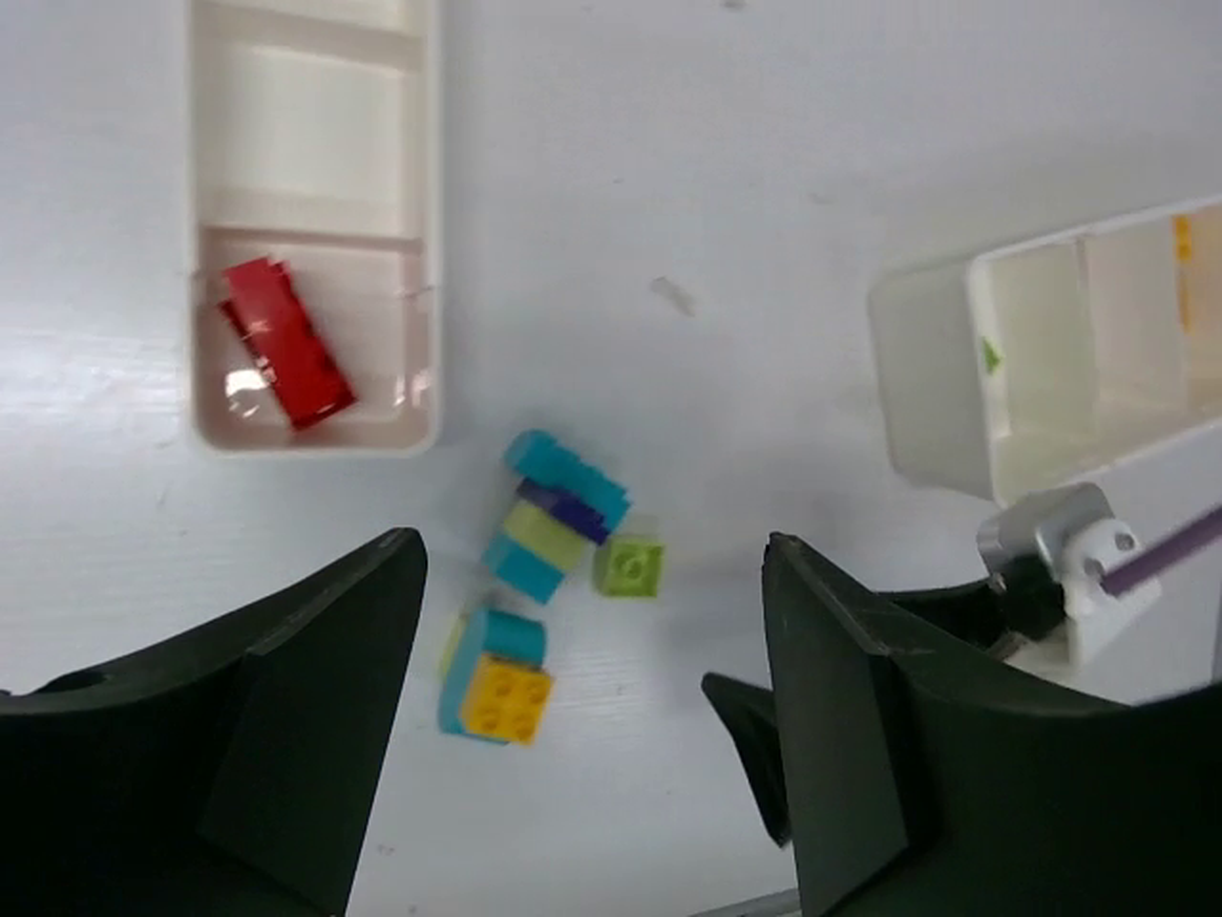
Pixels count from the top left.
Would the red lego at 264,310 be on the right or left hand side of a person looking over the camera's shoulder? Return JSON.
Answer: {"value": "left"}
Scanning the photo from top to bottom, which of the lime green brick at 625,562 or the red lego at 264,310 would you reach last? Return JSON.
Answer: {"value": "the lime green brick"}
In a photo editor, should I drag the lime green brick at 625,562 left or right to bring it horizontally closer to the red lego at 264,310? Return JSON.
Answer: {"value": "left"}
